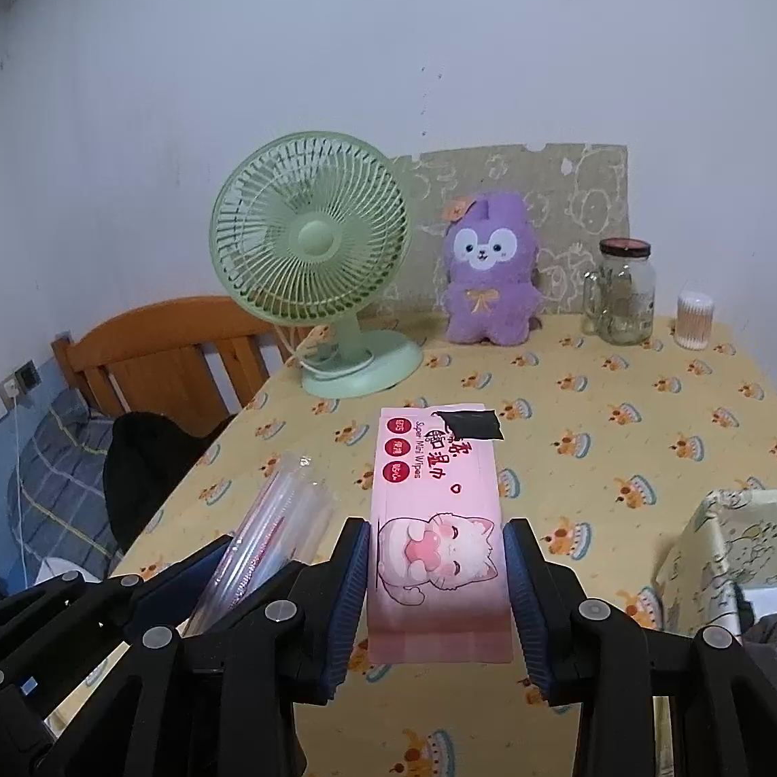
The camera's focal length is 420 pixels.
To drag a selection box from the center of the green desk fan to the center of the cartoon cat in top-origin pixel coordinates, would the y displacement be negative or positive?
positive

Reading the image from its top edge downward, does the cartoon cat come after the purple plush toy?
yes

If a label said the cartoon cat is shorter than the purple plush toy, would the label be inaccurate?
no

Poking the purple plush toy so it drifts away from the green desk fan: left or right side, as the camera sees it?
left

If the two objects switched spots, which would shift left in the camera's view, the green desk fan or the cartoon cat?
the cartoon cat

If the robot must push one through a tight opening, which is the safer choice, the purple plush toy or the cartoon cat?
the cartoon cat

